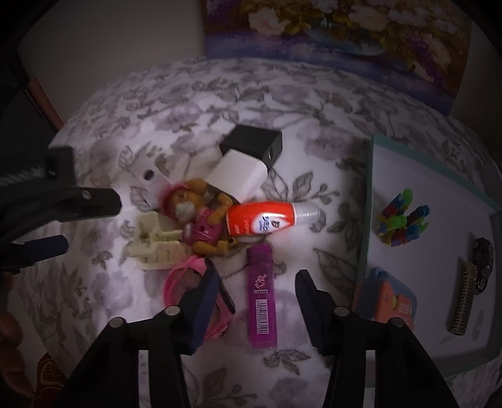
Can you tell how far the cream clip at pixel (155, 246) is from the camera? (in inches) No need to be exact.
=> 5 inches
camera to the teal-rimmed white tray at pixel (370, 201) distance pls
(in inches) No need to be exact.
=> 5 inches
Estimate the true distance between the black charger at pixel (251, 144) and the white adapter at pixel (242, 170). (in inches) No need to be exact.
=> 1 inch
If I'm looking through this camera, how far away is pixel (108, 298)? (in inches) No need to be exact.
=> 6 inches
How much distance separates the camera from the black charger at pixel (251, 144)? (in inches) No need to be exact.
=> 7 inches
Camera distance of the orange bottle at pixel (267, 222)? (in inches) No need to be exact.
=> 6 inches
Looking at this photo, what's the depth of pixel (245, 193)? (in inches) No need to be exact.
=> 6 inches
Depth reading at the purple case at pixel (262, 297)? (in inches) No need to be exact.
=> 5 inches
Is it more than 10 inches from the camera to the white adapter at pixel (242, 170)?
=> No
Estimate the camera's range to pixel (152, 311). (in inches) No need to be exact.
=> 5 inches
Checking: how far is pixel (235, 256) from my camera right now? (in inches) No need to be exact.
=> 6 inches
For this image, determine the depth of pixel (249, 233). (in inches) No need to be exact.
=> 6 inches
